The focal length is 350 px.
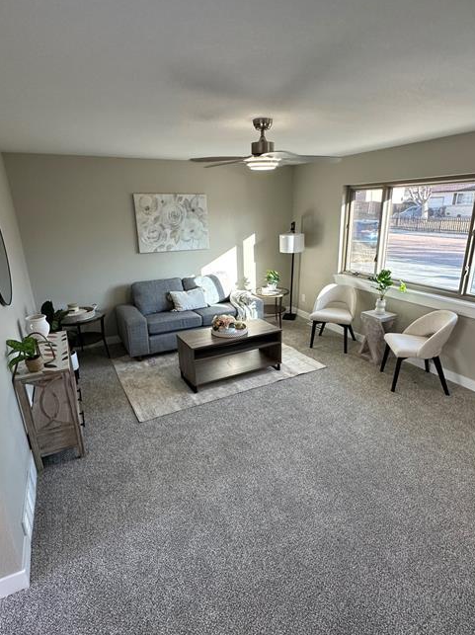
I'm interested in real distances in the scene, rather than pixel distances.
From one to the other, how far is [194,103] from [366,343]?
314cm

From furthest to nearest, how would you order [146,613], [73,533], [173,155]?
[173,155], [73,533], [146,613]

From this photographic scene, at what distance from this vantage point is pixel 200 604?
1601mm

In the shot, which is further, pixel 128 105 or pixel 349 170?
pixel 349 170

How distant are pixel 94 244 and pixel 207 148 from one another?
1.91m

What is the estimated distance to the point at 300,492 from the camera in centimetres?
223

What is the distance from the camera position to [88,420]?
122 inches

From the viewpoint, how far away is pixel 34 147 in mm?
3658

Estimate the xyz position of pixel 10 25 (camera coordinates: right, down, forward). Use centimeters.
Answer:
(-76, -98, 122)

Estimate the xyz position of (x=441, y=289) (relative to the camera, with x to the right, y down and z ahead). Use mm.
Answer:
(2221, -297, 3685)

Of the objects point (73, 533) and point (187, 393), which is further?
point (187, 393)

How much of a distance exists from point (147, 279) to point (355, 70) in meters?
3.79

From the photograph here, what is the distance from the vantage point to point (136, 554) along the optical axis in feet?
6.12

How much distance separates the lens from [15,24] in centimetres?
121

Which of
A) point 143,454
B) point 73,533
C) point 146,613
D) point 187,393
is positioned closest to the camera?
point 146,613

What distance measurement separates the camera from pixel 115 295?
477cm

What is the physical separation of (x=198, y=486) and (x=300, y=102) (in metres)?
2.52

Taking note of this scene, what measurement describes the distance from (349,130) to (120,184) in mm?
2884

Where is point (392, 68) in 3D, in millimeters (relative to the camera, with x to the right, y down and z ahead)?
(729, -1164, 1628)

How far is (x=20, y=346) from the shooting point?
7.55 ft

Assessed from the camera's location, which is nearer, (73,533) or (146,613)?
(146,613)

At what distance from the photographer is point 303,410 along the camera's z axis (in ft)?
10.3

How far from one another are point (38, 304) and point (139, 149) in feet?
7.48
